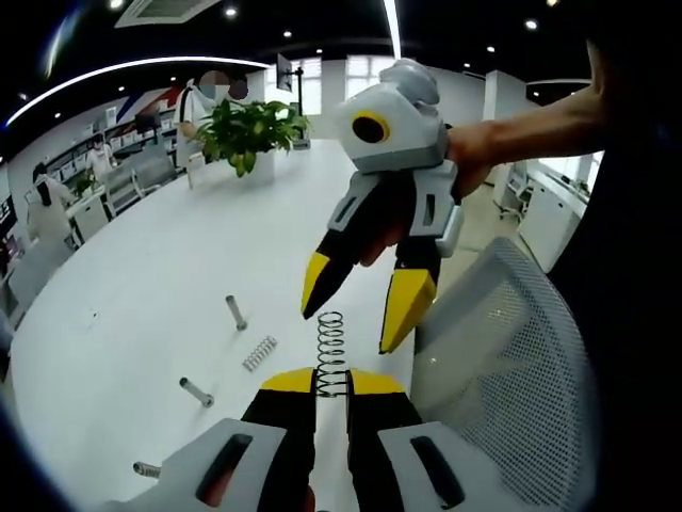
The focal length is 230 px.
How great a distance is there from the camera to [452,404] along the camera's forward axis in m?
0.222

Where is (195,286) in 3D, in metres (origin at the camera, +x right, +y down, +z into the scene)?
(-0.248, 0.036, 0.343)

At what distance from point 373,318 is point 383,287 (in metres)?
0.065

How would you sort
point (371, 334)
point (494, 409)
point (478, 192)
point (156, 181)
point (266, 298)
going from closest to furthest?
point (494, 409) → point (371, 334) → point (266, 298) → point (156, 181) → point (478, 192)

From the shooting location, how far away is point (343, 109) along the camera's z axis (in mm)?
126

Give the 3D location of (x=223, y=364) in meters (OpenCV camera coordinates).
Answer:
(-0.141, 0.123, 0.239)

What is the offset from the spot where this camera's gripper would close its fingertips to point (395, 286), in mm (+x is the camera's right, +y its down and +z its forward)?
(31, -47, 10)

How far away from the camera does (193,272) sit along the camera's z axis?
372 mm

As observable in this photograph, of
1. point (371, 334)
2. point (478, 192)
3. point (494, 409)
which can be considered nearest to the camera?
point (494, 409)

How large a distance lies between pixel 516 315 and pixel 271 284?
13.50 inches

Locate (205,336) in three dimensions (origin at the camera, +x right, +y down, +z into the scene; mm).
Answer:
(-183, 99, 268)

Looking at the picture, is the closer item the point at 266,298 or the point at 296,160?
the point at 266,298

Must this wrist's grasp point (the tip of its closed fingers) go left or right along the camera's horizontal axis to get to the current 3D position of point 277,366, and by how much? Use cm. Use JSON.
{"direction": "left", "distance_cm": 7.3}

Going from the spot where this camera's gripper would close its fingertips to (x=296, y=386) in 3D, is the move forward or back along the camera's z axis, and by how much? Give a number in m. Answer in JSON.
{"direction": "back", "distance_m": 0.033}

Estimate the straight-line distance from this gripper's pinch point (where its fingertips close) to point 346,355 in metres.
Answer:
0.153

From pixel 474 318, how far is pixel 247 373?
0.916 feet

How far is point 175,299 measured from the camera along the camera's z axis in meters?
0.316

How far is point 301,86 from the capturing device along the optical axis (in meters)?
1.642

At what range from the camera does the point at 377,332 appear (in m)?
0.287

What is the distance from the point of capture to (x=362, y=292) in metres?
0.342

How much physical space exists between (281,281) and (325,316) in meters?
0.102

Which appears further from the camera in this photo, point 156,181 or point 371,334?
point 156,181

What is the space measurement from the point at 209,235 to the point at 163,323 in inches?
10.30

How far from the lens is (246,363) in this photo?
0.239 metres

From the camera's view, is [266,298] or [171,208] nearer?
[266,298]

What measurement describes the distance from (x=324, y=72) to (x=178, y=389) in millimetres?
6293

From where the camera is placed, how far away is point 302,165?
94.1cm
